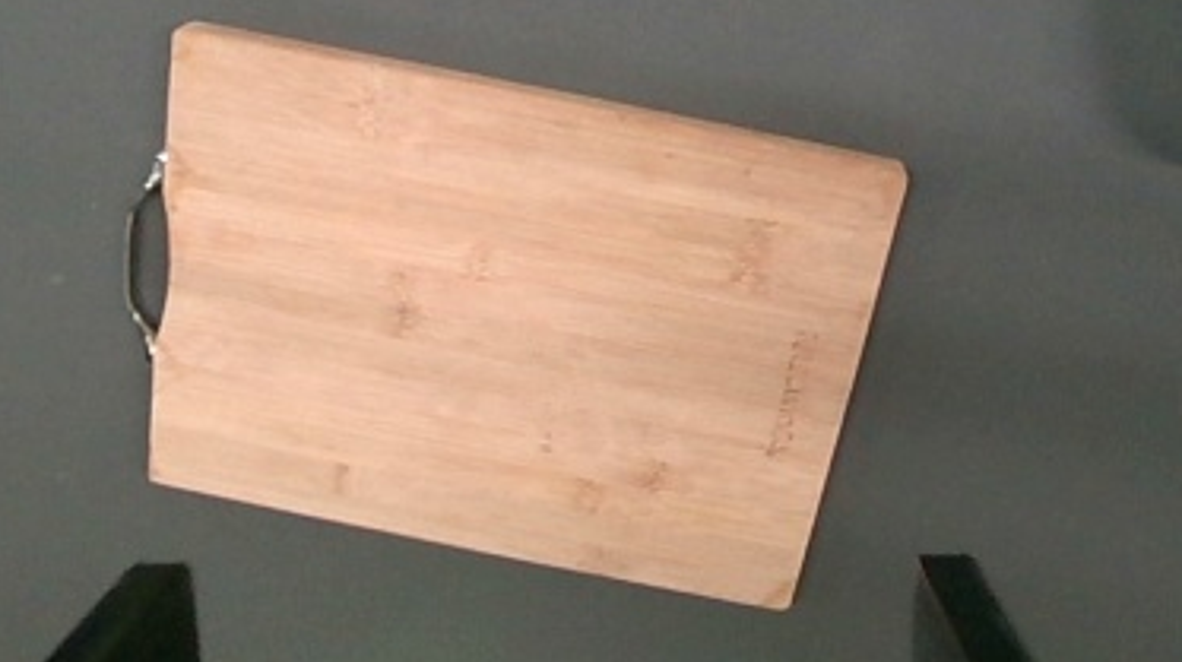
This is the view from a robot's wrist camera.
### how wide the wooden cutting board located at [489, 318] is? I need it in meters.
Approx. 0.328m

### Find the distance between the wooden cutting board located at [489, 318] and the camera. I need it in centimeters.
Approx. 57.7cm

